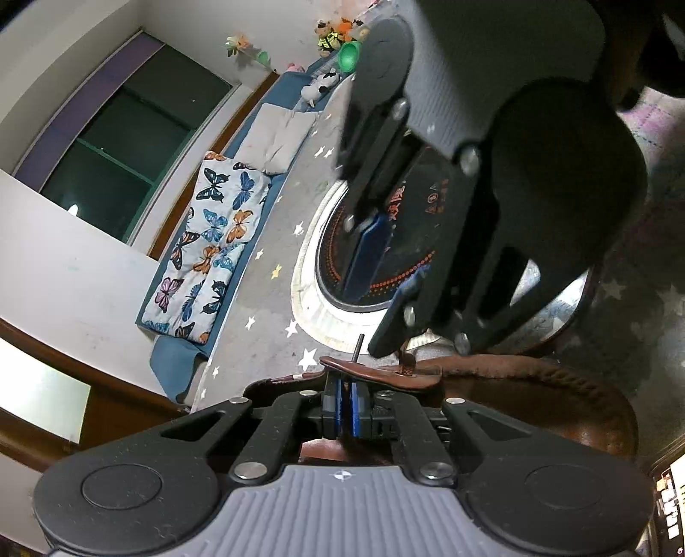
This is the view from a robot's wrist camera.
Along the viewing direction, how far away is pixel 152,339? Roughly 1.71 meters.
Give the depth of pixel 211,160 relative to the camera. Roughly 1.73 meters.
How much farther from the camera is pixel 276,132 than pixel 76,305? Roughly 0.53 meters.
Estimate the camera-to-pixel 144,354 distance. Roughly 1.67 meters.
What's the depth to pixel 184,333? Roughly 1.52 meters.
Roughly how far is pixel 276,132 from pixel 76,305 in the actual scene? Roughly 1.71 meters.
